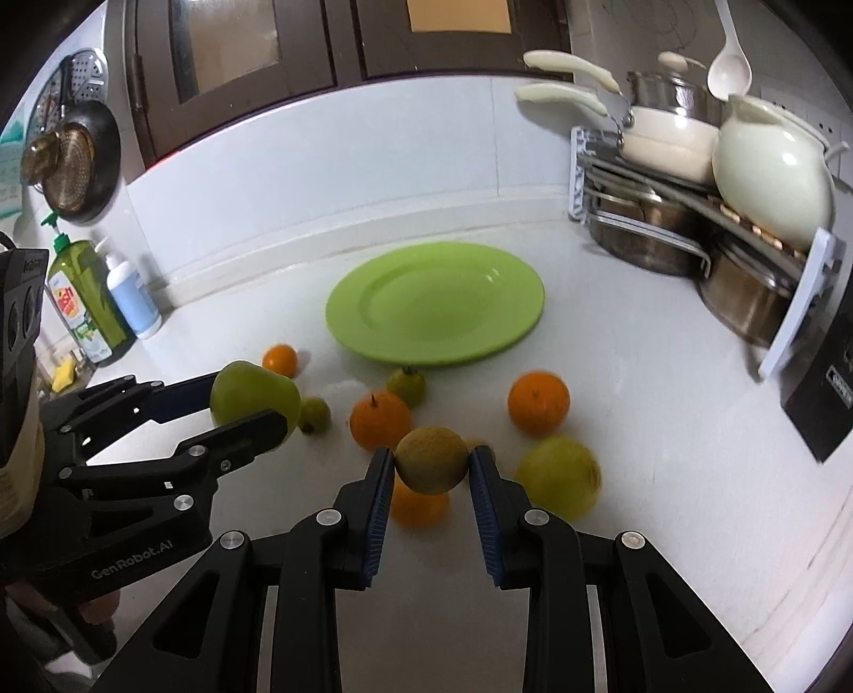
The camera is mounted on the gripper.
Input: If the small brownish-yellow fruit at (432,459) and the yellow-green fruit at (560,477) exchange spots in this image, where does the yellow-green fruit at (560,477) sit relative to the small brownish-yellow fruit at (432,459), right or left?
A) left
B) right
Output: A) left
Input: If this photo were mirrored left-to-right, would the yellow-green fruit at (560,477) then appear to the right of the small brownish-yellow fruit at (432,459)?
A) no
B) yes
Output: A) no
